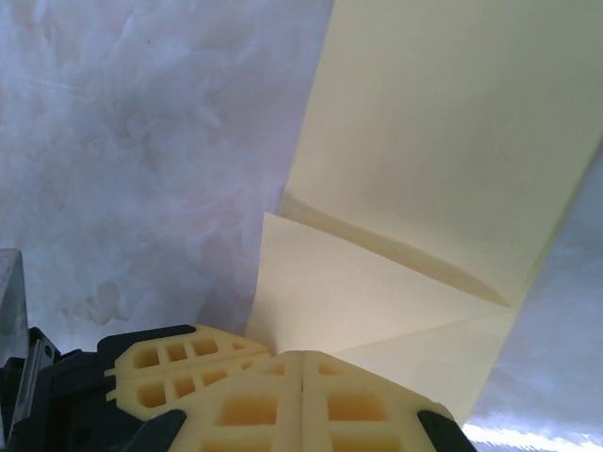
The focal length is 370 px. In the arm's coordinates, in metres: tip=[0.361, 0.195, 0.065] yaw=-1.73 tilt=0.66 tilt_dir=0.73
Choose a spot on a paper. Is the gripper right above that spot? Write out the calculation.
Paper: pixel (453, 124)
Spot straight below the gripper: (379, 314)
Error right in the image ≈ 0.026 m
Error up in the image ≈ 0.068 m
Image right, in the arm's axes = (cos(yaw), sin(yaw)) = (cos(-1.73), sin(-1.73)) = (-0.159, -0.987)
Image up, in the arm's axes = (-sin(yaw), cos(yaw)) = (0.987, -0.159)
Move = error right × image right + error up × image up = 0.026 × (-0.159, -0.987) + 0.068 × (0.987, -0.159) = (0.063, -0.036) m
Target = tip + move = (0.361, 0.195) + (0.063, -0.036) = (0.424, 0.159) m
Length of the move = √(0.063² + (-0.036)²) = 0.073 m
Lined up (within 0.02 m)? 0.073 ≥ 0.02, so no
